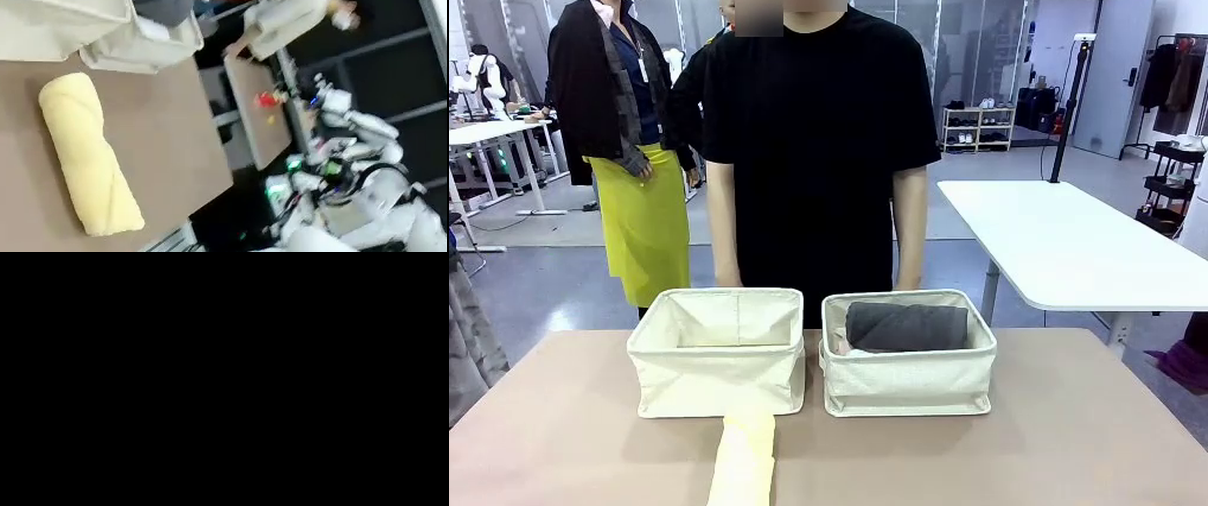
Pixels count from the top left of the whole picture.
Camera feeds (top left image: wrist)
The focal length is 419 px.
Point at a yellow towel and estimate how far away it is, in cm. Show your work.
Position in the image: (90, 169)
Opposite edges: (58, 77), (115, 232)
Size in the image = sqrt((115 - 58)**2 + (232 - 77)**2) = 165 px
Physical size ~ 21.0 cm
Distance = focal length * physical size / size in the image = 419 * 21.0 / 165 = 53.3 cm
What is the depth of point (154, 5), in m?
0.693
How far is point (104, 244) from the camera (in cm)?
57.2
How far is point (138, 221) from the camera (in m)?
0.546
